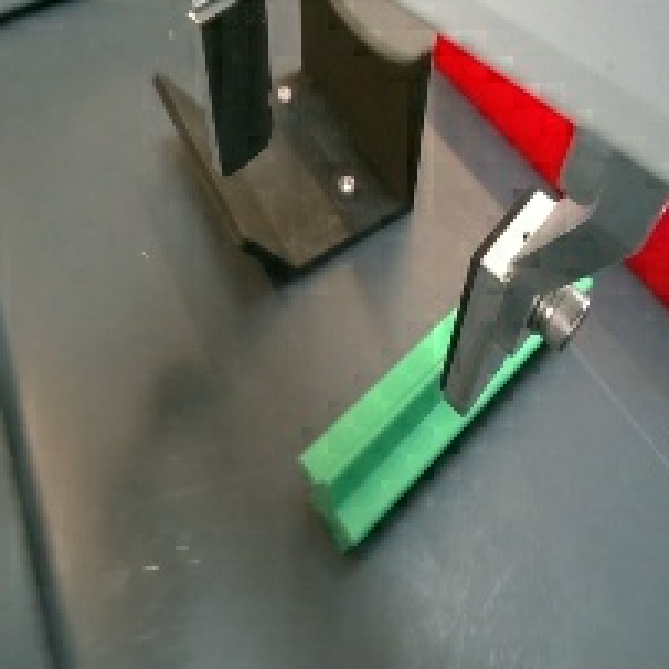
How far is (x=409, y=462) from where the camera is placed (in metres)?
0.203

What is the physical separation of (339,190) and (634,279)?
161 mm

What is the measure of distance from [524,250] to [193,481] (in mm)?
166

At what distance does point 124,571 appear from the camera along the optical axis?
0.205 m

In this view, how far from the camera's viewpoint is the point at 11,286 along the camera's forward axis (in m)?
0.272

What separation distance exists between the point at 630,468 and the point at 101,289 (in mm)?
265

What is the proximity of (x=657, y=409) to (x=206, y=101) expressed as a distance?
0.220 meters

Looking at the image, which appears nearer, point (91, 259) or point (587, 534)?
point (587, 534)

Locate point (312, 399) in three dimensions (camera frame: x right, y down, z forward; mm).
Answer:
(-10, 23, 242)

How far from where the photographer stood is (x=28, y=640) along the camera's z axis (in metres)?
0.181

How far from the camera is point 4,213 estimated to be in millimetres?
298

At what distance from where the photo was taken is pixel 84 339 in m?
0.257

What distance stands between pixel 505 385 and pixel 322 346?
0.088 metres

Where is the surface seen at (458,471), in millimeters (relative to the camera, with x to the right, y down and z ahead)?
(54, 45, 226)

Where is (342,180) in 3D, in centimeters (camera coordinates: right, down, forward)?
(0.4, -6.5, 29.1)

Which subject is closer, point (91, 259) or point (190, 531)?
point (190, 531)

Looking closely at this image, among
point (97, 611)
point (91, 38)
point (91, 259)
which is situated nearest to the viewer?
point (97, 611)

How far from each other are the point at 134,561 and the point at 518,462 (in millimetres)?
166

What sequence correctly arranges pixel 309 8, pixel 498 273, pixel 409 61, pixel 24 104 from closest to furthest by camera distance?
pixel 498 273 < pixel 409 61 < pixel 309 8 < pixel 24 104

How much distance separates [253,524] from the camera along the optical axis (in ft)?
0.702

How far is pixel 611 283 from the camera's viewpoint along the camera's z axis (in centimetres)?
27.5

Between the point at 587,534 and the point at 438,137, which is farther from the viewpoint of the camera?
the point at 438,137

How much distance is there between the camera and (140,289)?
271 mm
